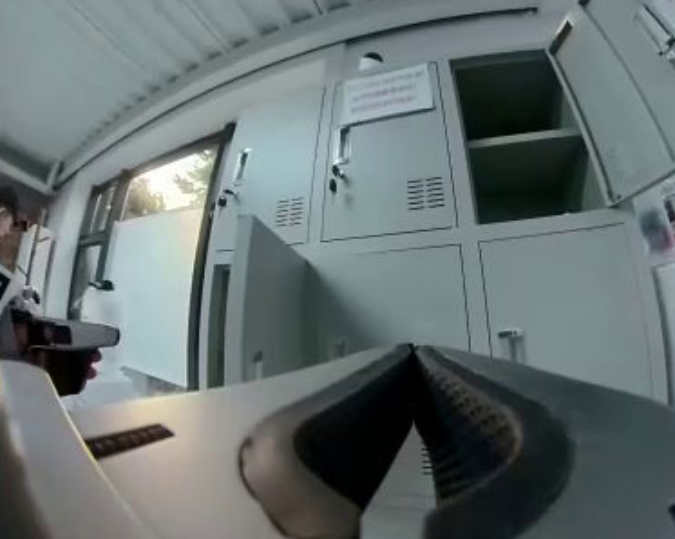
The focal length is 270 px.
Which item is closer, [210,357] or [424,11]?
[210,357]

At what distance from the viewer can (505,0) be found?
0.781 meters

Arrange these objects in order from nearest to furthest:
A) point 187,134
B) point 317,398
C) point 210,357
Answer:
point 317,398 → point 210,357 → point 187,134

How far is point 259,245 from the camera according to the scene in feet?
1.101

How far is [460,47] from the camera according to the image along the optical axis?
37.82 inches

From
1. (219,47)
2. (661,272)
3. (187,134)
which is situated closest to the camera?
(661,272)

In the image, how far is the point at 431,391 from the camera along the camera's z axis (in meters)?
0.099

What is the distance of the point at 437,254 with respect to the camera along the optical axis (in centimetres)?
43.6

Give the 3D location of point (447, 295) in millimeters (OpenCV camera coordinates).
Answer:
(173, 47, 418)

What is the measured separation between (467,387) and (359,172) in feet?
1.670

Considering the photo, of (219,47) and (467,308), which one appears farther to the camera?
(219,47)

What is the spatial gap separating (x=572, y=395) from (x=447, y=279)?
0.384 m

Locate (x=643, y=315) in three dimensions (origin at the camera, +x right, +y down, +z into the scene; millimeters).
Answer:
(460, 104, 266)

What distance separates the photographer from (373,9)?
108.4 centimetres

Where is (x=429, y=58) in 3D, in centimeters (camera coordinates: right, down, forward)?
(19.6, -49.9, 50.2)

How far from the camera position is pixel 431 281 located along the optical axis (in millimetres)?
434

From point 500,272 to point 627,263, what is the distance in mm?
220

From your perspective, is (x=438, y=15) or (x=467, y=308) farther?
(x=438, y=15)

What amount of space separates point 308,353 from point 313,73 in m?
1.578

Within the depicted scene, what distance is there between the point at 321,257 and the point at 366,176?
0.598ft

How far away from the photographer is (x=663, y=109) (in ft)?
0.526

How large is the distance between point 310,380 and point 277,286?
1.043 feet

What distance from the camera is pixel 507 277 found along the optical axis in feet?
1.240
